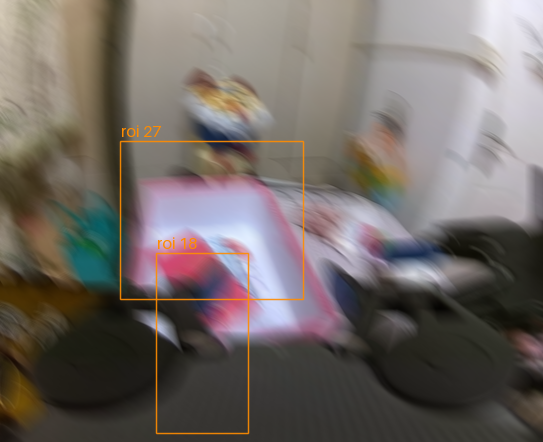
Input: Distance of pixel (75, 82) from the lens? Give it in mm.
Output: about 726 millimeters
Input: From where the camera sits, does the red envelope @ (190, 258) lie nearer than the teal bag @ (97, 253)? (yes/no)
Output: yes
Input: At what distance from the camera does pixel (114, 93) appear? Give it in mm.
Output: about 602 millimeters
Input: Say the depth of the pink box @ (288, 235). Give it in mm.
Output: about 343 millimeters
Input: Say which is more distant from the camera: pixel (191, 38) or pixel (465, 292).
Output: pixel (191, 38)
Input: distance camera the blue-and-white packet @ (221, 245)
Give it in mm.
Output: about 414 millimeters
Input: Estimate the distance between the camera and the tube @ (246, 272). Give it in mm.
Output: about 387 millimeters
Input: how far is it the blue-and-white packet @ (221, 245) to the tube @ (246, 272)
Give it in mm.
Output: about 65 millimeters
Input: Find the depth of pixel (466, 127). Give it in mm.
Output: about 620 millimeters
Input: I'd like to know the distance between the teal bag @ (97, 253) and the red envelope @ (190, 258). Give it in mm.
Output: about 623 millimeters
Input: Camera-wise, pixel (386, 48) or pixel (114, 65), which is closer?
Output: pixel (114, 65)
